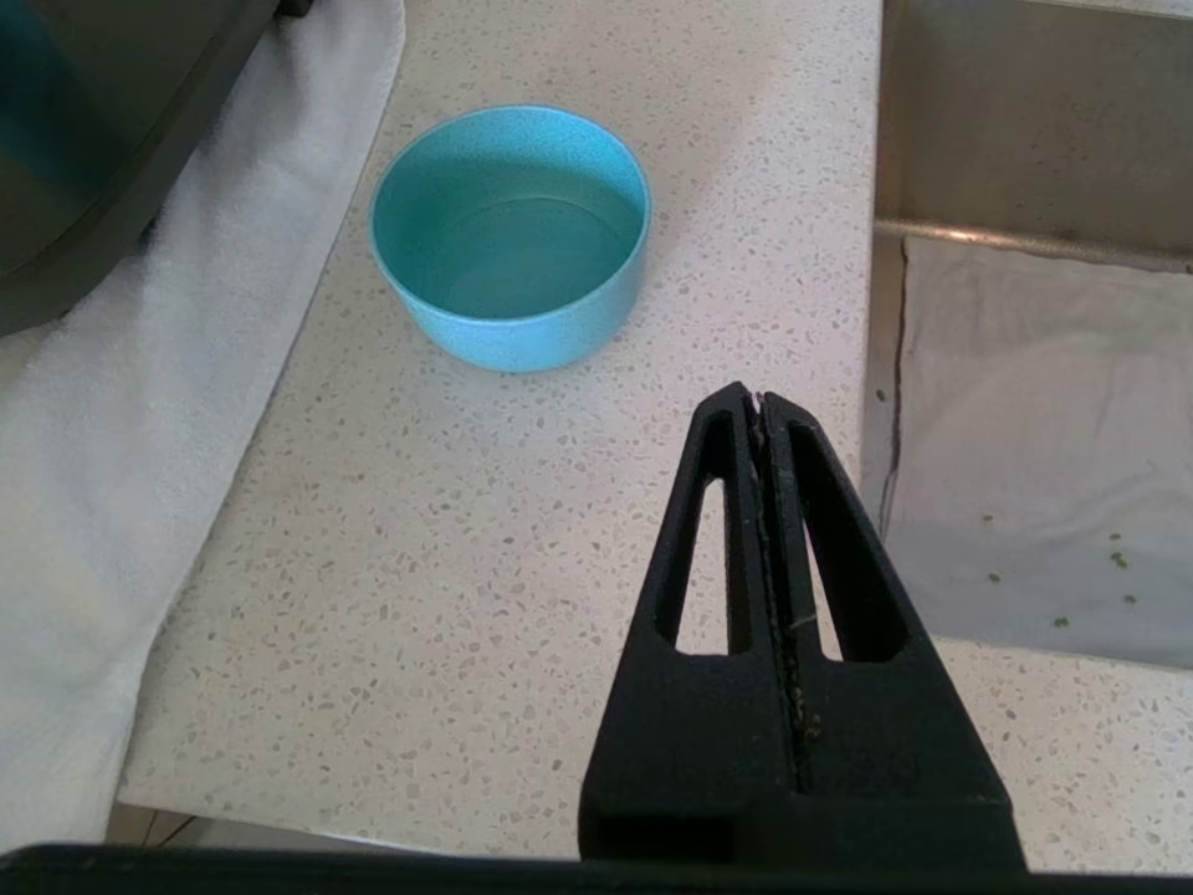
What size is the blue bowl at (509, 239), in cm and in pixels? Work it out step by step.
True size: about 11.0 cm
Edge pixels: (369, 239), (646, 239)
Size in pixels = 646 - 369 = 277 px
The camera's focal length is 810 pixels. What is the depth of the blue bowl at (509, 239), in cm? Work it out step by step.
Depth = focal length * true size / size in pixels = 810 * 11.0 / 277 = 32.2 cm
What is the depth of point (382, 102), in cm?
40.4
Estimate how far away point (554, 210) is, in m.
0.356
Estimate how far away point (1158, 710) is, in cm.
29.9
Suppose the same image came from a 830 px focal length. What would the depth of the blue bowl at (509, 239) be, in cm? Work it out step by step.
Depth = focal length * true size / size in pixels = 830 * 11.0 / 277 = 33.0 cm
